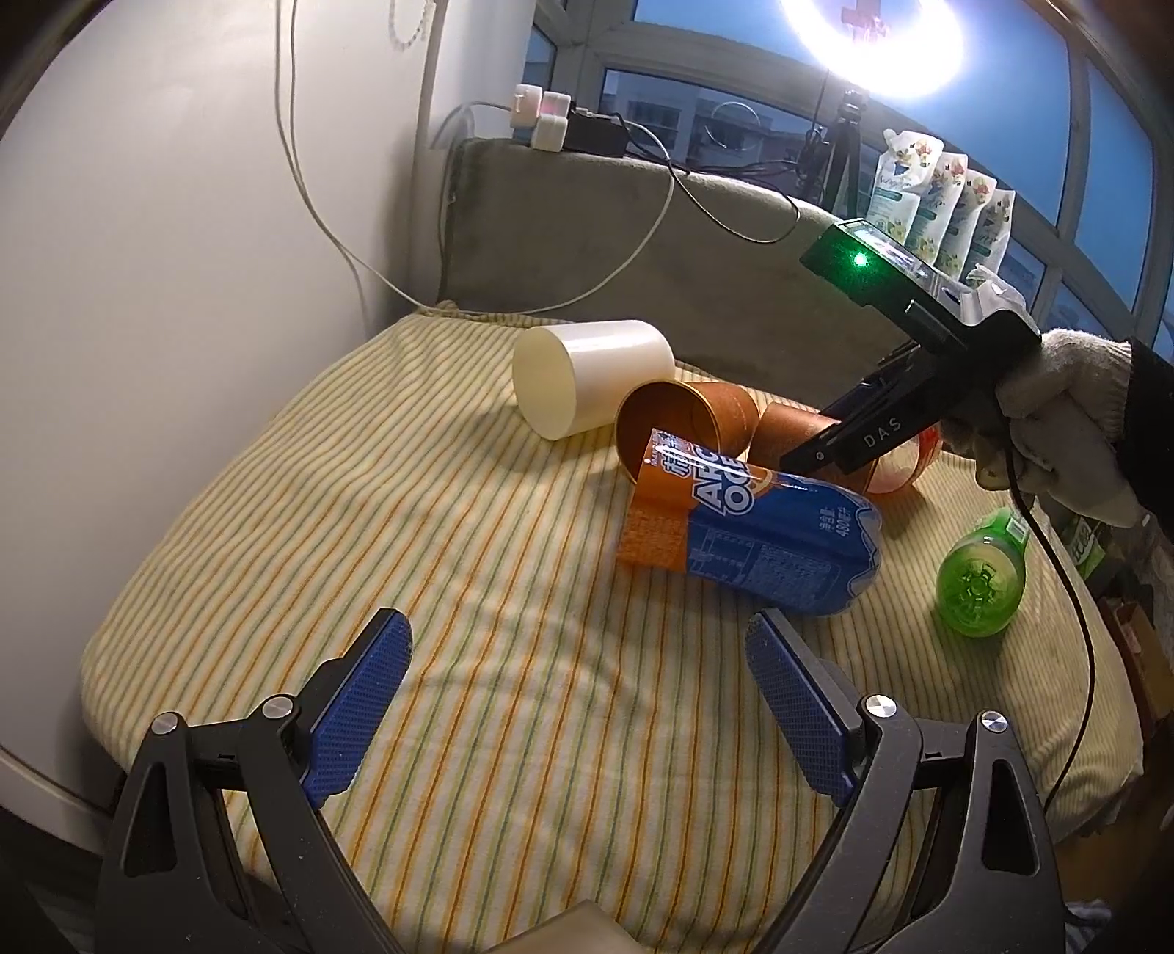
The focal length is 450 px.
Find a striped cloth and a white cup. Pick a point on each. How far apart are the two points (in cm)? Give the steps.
Striped cloth: at (577, 737), depth ≈ 15.0 cm
White cup: at (572, 372), depth ≈ 25.0 cm
Offset across the image ≈ 15.8 cm
Depth offset = 25.0 − 15.0 = 10.0 cm
Total distance = √(offset across the image² + depth offset²) = √(15.8² + 10.0²) = 18.7 cm
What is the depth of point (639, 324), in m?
0.300
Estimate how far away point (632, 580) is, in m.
0.212
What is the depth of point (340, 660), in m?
0.081
